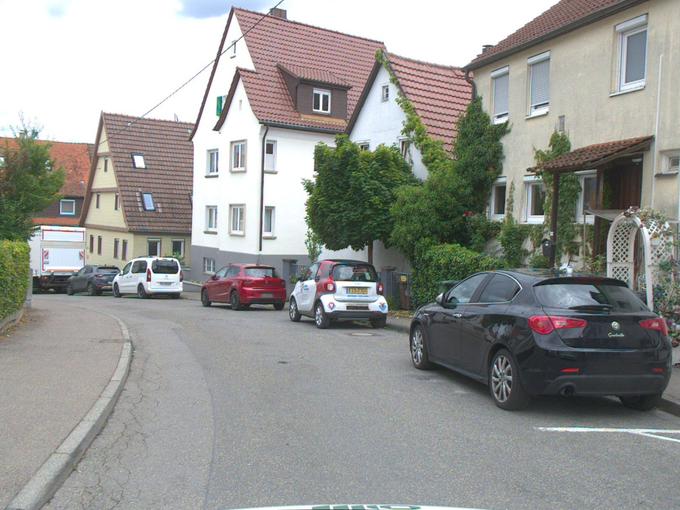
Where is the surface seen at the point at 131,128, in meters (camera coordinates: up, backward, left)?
(7.63, -43.27, 13.18)

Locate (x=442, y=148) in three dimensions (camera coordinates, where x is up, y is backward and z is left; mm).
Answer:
(3250, -22006, -3288)

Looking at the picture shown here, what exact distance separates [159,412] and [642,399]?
5.17 m

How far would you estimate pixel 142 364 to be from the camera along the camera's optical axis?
389 inches

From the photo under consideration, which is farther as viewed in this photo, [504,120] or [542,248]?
[504,120]

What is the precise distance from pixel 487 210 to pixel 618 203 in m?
4.70

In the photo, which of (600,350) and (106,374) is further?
(106,374)

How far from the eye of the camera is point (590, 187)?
14811 mm

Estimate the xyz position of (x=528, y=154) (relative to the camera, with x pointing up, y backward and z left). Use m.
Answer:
(2.29, -16.47, -4.50)

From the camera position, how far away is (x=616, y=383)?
22.2 feet

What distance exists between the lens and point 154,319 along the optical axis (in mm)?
17639

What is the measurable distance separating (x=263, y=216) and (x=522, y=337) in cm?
2459

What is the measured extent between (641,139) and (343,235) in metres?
10.6

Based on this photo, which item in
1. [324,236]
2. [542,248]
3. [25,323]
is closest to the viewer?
[25,323]

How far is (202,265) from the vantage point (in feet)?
123

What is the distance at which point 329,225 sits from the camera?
2194 centimetres

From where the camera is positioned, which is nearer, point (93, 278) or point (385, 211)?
point (385, 211)

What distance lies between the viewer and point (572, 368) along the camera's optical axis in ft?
21.3

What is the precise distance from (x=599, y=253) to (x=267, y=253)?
20.2m

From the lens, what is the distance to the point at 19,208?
1783 cm

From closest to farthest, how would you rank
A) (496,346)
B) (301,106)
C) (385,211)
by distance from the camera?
1. (496,346)
2. (385,211)
3. (301,106)

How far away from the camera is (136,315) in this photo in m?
19.5

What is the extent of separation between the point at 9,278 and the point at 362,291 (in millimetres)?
7524
